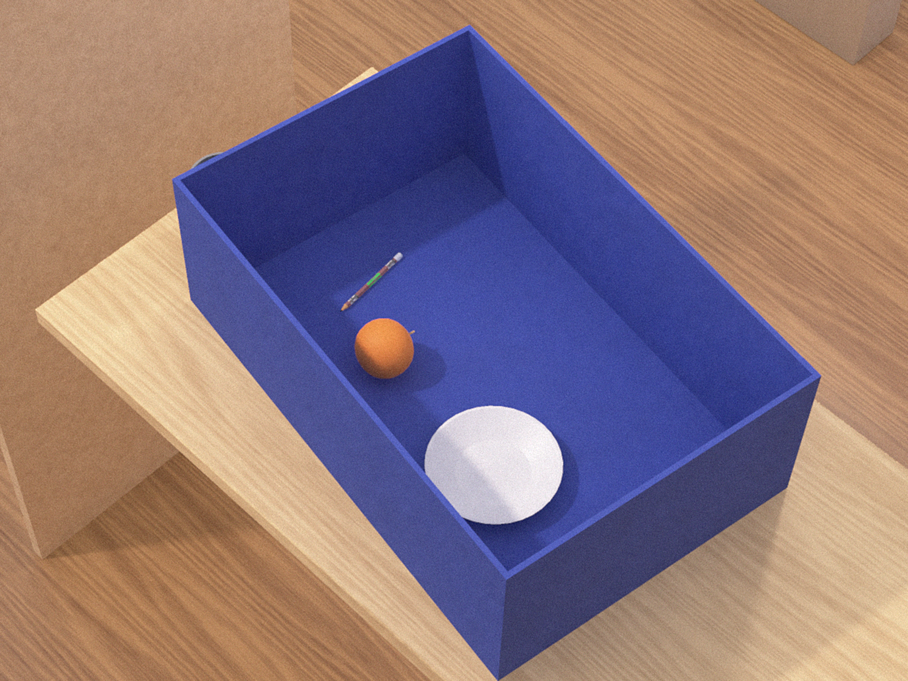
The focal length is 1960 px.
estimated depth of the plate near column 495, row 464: 7.1 ft
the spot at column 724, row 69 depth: 11.9 ft
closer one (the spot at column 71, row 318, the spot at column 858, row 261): the spot at column 71, row 318
